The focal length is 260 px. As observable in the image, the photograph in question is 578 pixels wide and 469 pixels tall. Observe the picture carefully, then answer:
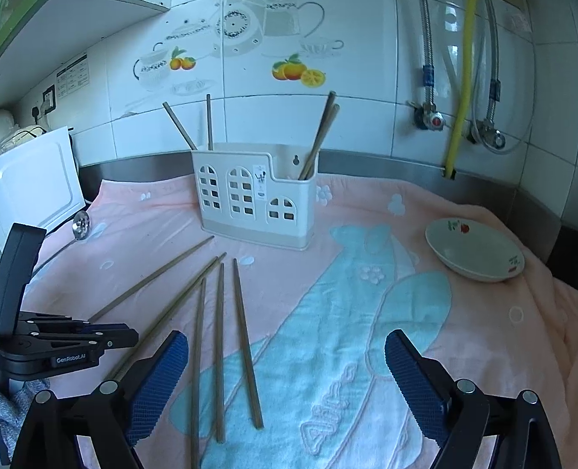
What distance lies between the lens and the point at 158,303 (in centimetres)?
28.5

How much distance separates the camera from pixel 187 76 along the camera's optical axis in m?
0.450

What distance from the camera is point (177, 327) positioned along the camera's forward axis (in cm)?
25.2

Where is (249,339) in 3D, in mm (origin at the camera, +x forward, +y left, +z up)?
(246, 39, -104)

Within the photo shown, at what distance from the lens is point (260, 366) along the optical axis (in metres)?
0.217

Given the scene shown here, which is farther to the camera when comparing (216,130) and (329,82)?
(216,130)

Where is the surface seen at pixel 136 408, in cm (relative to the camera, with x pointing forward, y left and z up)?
(5.6, 4.6, -5.1)

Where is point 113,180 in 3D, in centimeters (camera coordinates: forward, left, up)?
(57.9, 46.4, 15.7)

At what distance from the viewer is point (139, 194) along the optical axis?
56.0 centimetres

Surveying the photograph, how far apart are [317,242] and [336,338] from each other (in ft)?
0.614

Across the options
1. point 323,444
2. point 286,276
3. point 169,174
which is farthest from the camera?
point 169,174

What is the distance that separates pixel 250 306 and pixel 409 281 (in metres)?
0.210

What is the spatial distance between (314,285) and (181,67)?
0.507 meters

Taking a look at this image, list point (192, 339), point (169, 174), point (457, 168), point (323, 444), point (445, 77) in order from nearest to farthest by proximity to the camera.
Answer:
point (323, 444) < point (192, 339) < point (445, 77) < point (457, 168) < point (169, 174)

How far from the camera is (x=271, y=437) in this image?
0.157 metres

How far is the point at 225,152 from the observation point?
1.143 feet

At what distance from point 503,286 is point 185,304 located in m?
0.440

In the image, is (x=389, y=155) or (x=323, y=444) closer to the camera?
(x=323, y=444)

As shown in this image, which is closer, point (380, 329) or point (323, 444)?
point (323, 444)

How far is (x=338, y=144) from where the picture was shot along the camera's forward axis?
0.480 meters

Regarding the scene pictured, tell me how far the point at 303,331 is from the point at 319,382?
6.1cm

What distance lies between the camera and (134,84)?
0.465 meters

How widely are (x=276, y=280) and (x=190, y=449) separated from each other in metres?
0.222
